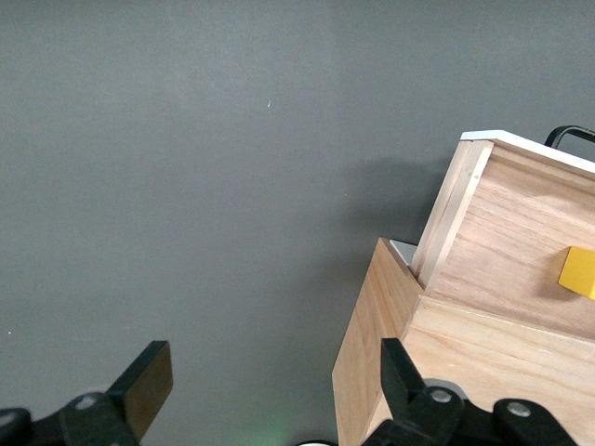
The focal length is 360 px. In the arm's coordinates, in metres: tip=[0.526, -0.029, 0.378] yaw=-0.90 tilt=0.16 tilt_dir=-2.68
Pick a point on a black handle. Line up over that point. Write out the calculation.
Black handle: at (559, 132)
Going straight down, the gripper lands at: (301, 206)
Offset right in the image: about 0.275 m
Offset up in the image: about 0.100 m
Image right, in the arm's axes = (cos(yaw), sin(yaw)) = (cos(-0.90), sin(-0.90)) = (0.622, -0.783)
Image up, in the arm's axes = (-sin(yaw), cos(yaw)) = (0.783, 0.622)
Move = offset right * image right + offset up * image up = 0.275 * (0.622, -0.783) + 0.100 * (0.783, 0.622) = (0.249, -0.153) m
Target = tip + move = (0.526, -0.029) + (0.249, -0.153) = (0.775, -0.182) m
Distance to move = sqrt(0.249^2 + (-0.153)^2) = 0.292 m
Lined up before the move (within 0.02 m)? 0.292 >= 0.02, so no
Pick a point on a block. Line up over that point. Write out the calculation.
Block: at (577, 278)
Going straight down, the gripper lands at: (301, 206)
Offset right in the image: about 0.314 m
Offset up in the image: about -0.060 m
Image right, in the arm's axes = (cos(yaw), sin(yaw)) = (cos(-0.90), sin(-0.90)) = (0.622, -0.783)
Image up, in the arm's axes = (-sin(yaw), cos(yaw)) = (0.783, 0.622)
Move = offset right * image right + offset up * image up = 0.314 * (0.622, -0.783) + (-0.060) * (0.783, 0.622) = (0.148, -0.283) m
Target = tip + move = (0.526, -0.029) + (0.148, -0.283) = (0.674, -0.312) m
Distance to move = sqrt(0.148^2 + (-0.283)^2) = 0.319 m
Lined up before the move (within 0.02 m)? 0.319 >= 0.02, so no
